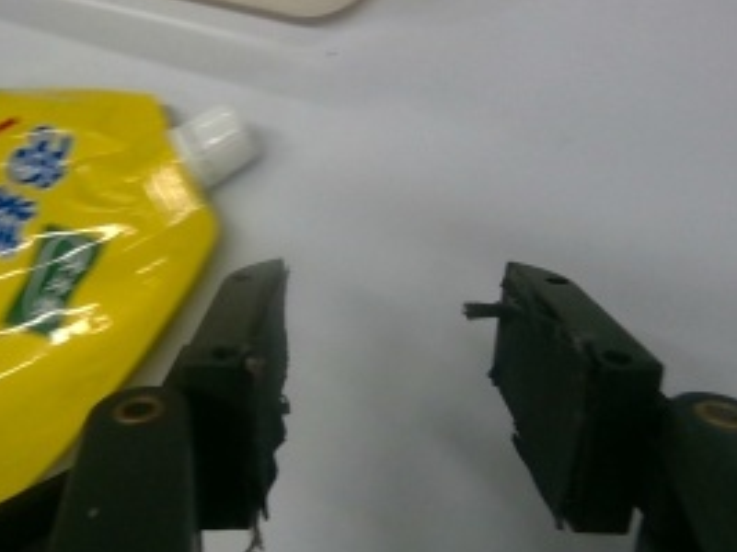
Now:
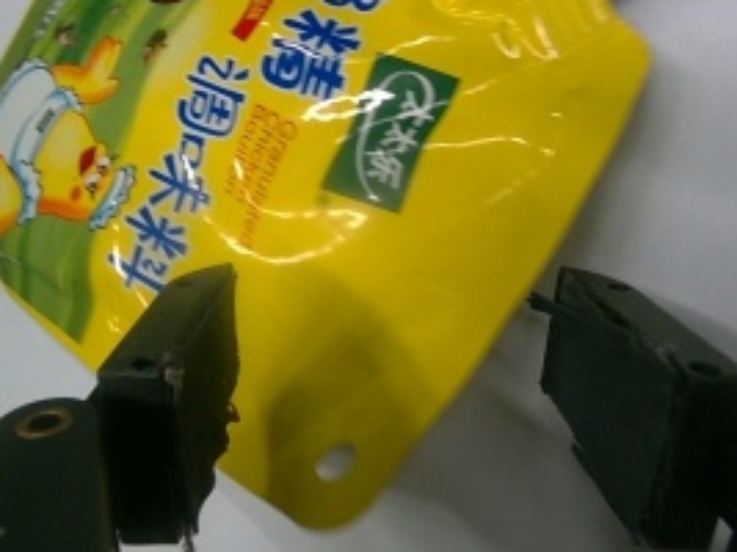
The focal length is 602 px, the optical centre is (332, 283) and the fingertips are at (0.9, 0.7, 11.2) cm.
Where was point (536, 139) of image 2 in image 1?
[149, 283]
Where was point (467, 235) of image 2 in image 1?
[103, 357]
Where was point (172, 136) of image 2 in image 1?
out of view
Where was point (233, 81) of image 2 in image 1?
out of view
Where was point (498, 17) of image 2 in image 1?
[133, 201]
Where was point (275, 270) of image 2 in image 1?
out of view
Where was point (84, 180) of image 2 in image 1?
out of view
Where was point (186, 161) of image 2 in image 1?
out of view
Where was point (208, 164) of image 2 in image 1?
out of view
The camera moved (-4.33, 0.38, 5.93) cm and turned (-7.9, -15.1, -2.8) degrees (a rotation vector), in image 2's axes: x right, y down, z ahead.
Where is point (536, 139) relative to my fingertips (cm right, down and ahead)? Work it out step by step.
Same point in image 1: (149, 283)
Lens distortion: small
Without the rotation = (149, 283) rotated by (7.9, 15.1, 2.8) degrees = (314, 196)
Disparity in x = 314 − 536 = -222 px
Pixels from centre = 314 − 332 = -18 px
Depth = (focal length × move right − pixels from centre × move ahead) ÷ disparity = (602 × (-4.33) − (-18) × 5.93) ÷ (-222) = (-2606.66 − (-106.74)) ÷ (-222) = -2499.92 ÷ (-222) = 11.3 cm
Right of the camera = (x − centre x) × depth ÷ focal length = (536 − 332) × 11.3 ÷ 602 = 3.8 cm
Down from the camera = (y − centre y) × depth ÷ focal length = (139 − 283) × 11.3 ÷ 602 = -2.7 cm
From the fingertips = (right, down, depth) − fingertips = (3.8, -2.7, 11.3) − (0.9, 0.7, 11.2) = (2.9, -3.4, 0.1) cm
Would closing now pinch that exact spot? no
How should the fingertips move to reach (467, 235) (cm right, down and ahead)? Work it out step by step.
Same point in image 1: (103, 357)
Lens distortion: small
Without the rotation = (103, 357) rotated by (7.9, 15.1, 2.8) degrees = (272, 264)
Disparity in x = 272 − 467 = -195 px
Pixels from centre = 272 − 332 = -60 px
Depth = (focal length × move right − pixels from centre × move ahead) ÷ disparity = (602 × (-4.33) − (-60) × 5.93) ÷ (-195) = (-2606.66 − (-355.8)) ÷ (-195) = -2250.86 ÷ (-195) = 11.5 cm
Right of the camera = (x − centre x) × depth ÷ focal length = (467 − 332) × 11.5 ÷ 602 = 2.6 cm
Down from the camera = (y − centre y) × depth ÷ focal length = (235 − 283) × 11.5 ÷ 602 = -0.9 cm
From the fingertips = (right, down, depth) − fingertips = (2.6, -0.9, 11.5) − (0.9, 0.7, 11.2) = (1.7, -1.6, 0.3) cm
Would closing now pinch that exact spot? maybe
